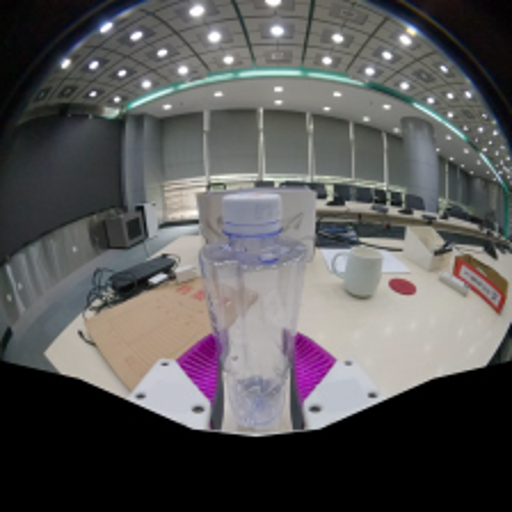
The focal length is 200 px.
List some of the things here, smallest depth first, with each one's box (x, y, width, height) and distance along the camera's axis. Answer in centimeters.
1. white mug: [331, 247, 51, 50], 38.6 cm
2. red round coaster: [389, 279, 27, 16], 42.8 cm
3. beige box: [402, 226, 48, 46], 51.8 cm
4. white paper sheet: [320, 249, 89, 25], 54.9 cm
5. black office chair: [405, 194, 20, 16], 286.2 cm
6. black office chair: [334, 183, 18, 18], 494.2 cm
7. black office chair: [357, 187, 16, 16], 494.5 cm
8. black office chair: [309, 183, 18, 16], 495.6 cm
9. black office chair: [375, 190, 11, 16], 503.5 cm
10. black office chair: [391, 192, 11, 16], 505.0 cm

